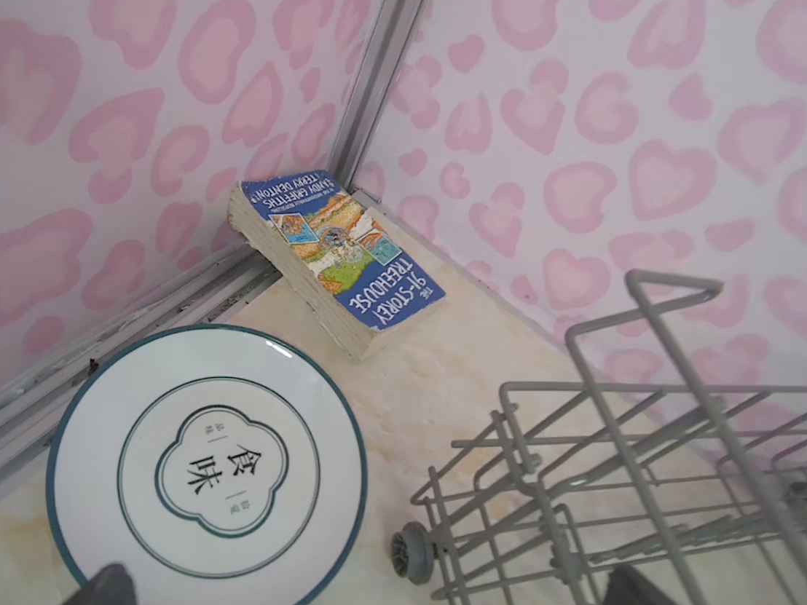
<question>Should the robot shift its gripper right or left to make more space between the gripper and the white plate at [205, 467]?
Options: right | left</question>
<answer>right</answer>
<question>Does the blue paperback book fall outside a 0.94m radius around the gripper's fingertips?
Options: Yes | No</question>
<answer>No</answer>
<question>Compared to the blue paperback book, which way vertically is the white plate at [205, 467] in the image, down or up?
Options: up | down</question>
<answer>down</answer>
<question>Is the gripper's fingertip position past the white plate at [205, 467] after moving 0.1m forward?
Options: No | Yes</question>
<answer>No</answer>
